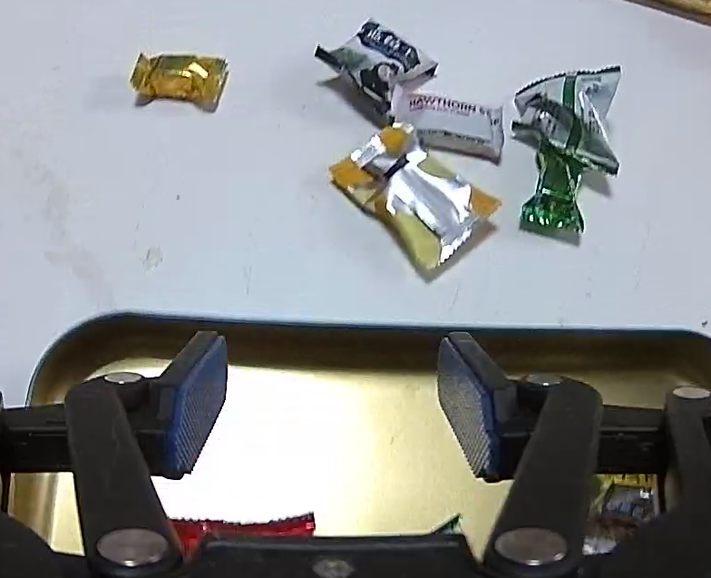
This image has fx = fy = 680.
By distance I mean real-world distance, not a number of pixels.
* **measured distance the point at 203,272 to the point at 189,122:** 95 millimetres.
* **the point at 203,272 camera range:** 311 millimetres.
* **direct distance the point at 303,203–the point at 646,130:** 220 millimetres.
